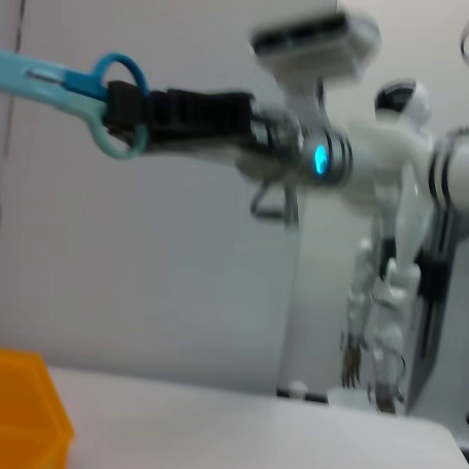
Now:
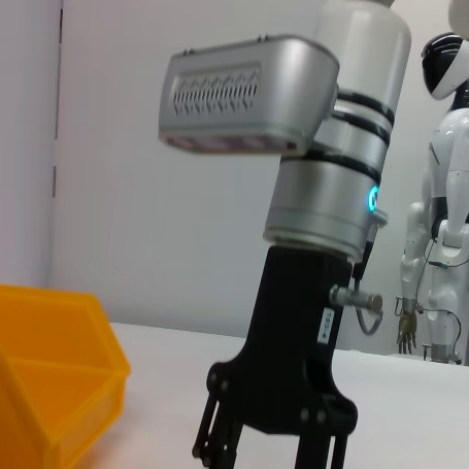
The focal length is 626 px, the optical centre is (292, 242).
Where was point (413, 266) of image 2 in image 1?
[360, 304]
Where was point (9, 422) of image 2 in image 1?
out of view
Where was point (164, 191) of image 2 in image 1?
[116, 232]
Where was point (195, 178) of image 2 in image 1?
[149, 221]
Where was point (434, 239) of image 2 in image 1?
[382, 279]
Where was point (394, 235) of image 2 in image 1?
[344, 267]
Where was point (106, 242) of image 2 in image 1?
[51, 283]
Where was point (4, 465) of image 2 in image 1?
out of view
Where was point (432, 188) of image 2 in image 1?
[381, 228]
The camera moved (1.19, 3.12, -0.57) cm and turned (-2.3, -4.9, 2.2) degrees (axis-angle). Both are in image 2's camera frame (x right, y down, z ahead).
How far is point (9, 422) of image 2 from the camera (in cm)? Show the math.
In image 1: out of view, so can't triangulate
Depth: about 39.5 cm
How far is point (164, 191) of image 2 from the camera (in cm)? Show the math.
In image 1: (116, 232)
Lens distortion: small
Without the rotation = (116, 232) rotated by (2.3, 4.9, -2.2) degrees = (172, 213)
Parallax in y = 213 - 191 = 22 px
Pixels from centre = 213 - 242 = -29 px
Depth = (focal length * move down - pixels from centre * move ahead) / parallax = (626 * 3.12 - (-29) * (-0.57)) / 22 = (1953.12 - 16.53) / 22 = 1936.59 / 22 = 88.0 cm
